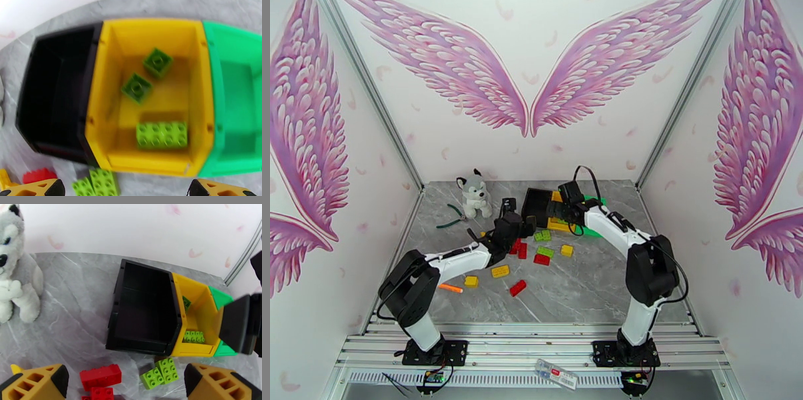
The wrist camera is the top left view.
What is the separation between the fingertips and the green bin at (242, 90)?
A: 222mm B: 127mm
A
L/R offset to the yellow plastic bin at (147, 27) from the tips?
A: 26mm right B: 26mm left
A
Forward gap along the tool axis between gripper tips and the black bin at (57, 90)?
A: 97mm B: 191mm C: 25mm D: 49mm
B
